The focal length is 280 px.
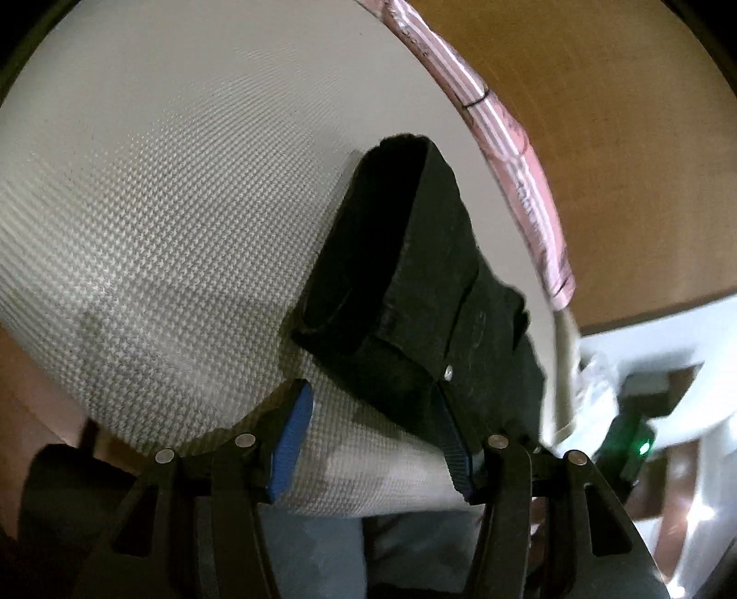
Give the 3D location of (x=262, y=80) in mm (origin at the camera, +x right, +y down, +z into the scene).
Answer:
(-68, -146, 126)

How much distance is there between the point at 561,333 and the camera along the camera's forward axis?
89.7 centimetres

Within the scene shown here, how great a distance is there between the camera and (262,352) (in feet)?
0.369

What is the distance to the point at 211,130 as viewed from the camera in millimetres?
102

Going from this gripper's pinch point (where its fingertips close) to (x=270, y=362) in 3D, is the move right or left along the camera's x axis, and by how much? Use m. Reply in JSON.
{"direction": "left", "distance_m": 0.042}

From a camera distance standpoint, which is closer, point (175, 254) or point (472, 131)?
point (175, 254)

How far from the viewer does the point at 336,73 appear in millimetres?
183

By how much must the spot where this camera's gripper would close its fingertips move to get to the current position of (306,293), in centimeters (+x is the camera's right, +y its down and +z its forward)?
(-3.0, -4.3, 0.3)

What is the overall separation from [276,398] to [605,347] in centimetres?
154.7

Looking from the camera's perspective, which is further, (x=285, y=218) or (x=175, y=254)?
(x=285, y=218)

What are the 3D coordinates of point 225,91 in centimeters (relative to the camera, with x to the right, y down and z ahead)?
(-8.0, -12.2, 10.7)

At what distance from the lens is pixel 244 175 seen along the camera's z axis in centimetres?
11.6

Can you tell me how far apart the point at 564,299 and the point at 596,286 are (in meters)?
0.248

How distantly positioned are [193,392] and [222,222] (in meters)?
0.070

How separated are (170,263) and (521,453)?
0.136 metres

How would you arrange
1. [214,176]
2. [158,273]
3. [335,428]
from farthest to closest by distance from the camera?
1. [335,428]
2. [214,176]
3. [158,273]

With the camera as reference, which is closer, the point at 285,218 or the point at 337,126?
the point at 285,218

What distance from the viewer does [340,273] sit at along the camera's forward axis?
13.8cm

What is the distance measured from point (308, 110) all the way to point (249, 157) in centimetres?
7.0

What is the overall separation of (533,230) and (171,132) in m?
0.704

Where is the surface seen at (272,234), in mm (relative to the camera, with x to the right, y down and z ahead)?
(-46, -36, 124)

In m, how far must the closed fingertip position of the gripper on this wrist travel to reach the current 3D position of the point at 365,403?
0.023

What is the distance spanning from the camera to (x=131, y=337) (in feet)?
0.239

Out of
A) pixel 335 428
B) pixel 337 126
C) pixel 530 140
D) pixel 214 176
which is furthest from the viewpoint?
pixel 530 140

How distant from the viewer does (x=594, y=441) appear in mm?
1074

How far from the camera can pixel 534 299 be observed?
595 millimetres

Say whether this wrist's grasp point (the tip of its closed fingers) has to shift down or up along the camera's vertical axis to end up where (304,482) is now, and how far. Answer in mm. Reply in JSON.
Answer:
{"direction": "down", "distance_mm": 44}
